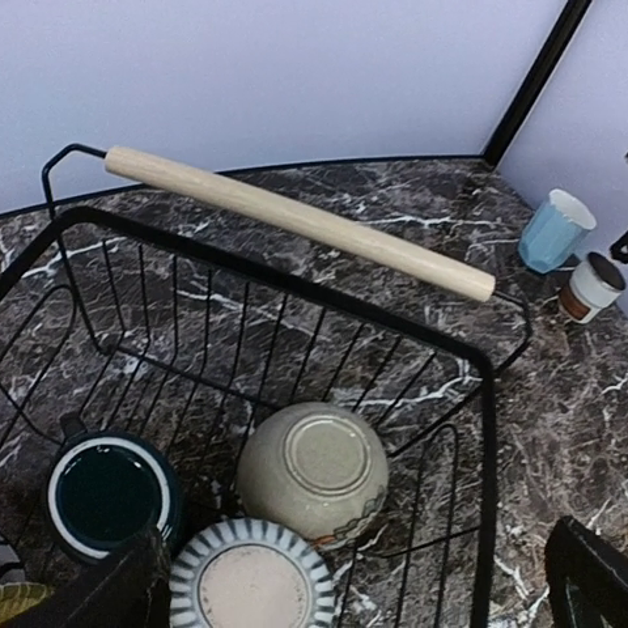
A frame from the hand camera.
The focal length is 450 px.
> Looking at this photo, which direction (right or left) should the gripper shift to line up with the upturned cream bowl at 315,469?
left
> Given that the dark teal mug at 109,495 won't move, must the striped mug at 253,578 go left or right to reach it?
left
> For moving the upturned cream bowl at 315,469 to the striped mug at 253,578, state the direction in the image: up or down.
down
